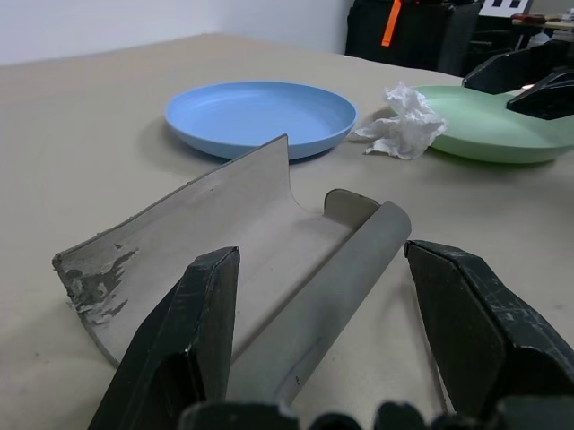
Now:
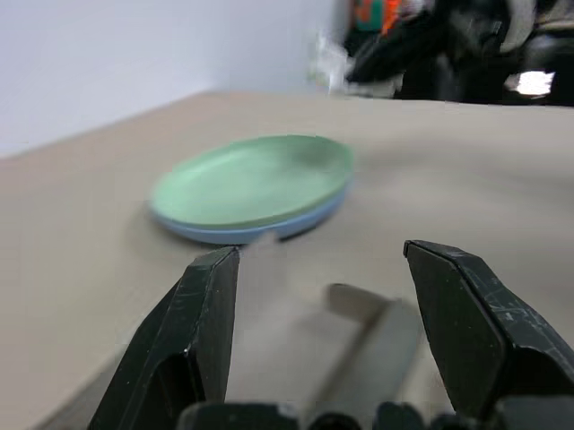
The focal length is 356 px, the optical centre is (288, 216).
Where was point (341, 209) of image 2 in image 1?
[340, 147]
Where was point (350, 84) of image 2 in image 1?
moved
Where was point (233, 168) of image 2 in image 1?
[242, 103]
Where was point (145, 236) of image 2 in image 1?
[159, 147]
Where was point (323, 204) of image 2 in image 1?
[327, 137]
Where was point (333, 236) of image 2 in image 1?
[332, 167]
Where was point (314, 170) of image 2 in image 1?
[318, 114]
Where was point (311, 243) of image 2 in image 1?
[313, 169]
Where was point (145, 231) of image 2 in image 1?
[159, 143]
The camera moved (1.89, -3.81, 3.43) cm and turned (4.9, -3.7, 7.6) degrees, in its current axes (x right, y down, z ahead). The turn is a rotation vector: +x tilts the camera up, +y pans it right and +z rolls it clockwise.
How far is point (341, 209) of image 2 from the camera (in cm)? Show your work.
Match in image 1: (340, 147)
Lens distortion: small
Corrected for the turn = (340, 147) rotated by (-4.9, 3.7, -7.6) degrees = (355, 170)
Parallax in y = 170 - 209 = -39 px
Pixels from centre = 170 - 216 = -46 px
Depth = (focal length * move down - pixels from centre * move ahead) / parallax = (356 * (-3.81) - (-46) * 3.43) / (-39) = (-1356.36 - (-157.78)) / (-39) = -1198.58 / (-39) = 30.7 cm
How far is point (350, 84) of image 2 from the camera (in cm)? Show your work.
Match in image 1: it moved, so can't triangulate
Depth by eye ≈ 27.0 cm
